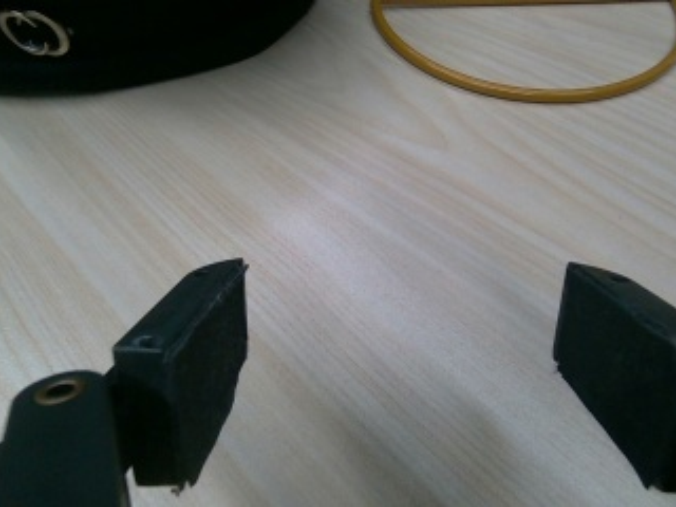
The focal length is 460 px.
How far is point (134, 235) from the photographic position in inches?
6.55

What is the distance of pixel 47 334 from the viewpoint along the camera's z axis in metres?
0.15

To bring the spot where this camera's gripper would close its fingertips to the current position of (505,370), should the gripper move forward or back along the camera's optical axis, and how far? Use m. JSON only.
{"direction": "forward", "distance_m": 0.020}

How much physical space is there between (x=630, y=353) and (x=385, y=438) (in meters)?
0.07

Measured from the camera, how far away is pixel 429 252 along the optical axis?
0.510ft

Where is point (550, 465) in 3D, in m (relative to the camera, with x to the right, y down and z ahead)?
(0.055, 0.055, 0.117)

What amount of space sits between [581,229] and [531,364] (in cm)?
5.6

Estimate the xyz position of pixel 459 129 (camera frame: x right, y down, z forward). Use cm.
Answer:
(5.0, -5.1, 18.7)

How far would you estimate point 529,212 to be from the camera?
0.532 ft

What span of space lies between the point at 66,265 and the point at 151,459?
11.9cm

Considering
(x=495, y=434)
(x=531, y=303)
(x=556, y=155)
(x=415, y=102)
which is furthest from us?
(x=415, y=102)

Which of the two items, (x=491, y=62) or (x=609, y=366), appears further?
(x=491, y=62)

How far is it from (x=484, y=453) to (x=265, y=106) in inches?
6.25

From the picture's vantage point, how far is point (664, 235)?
0.15 metres

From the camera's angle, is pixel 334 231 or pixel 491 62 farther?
pixel 491 62

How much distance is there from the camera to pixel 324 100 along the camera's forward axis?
20.1cm

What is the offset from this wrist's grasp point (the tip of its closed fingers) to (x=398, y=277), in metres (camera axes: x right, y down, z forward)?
(0.007, 0.002, 0.039)

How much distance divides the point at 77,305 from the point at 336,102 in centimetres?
12.7

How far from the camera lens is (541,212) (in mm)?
162

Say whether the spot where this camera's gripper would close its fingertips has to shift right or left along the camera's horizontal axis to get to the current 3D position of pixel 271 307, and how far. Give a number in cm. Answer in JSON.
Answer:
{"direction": "left", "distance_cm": 3.4}

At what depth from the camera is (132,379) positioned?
6.3 cm

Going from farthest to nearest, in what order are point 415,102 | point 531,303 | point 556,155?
point 415,102 → point 556,155 → point 531,303

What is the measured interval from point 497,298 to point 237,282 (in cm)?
8.9

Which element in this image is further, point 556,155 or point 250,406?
point 556,155

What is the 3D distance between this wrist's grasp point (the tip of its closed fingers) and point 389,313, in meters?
0.04

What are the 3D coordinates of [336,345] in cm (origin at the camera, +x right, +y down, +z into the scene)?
(0.0, 2.8, 13.9)

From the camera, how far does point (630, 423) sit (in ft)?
0.24
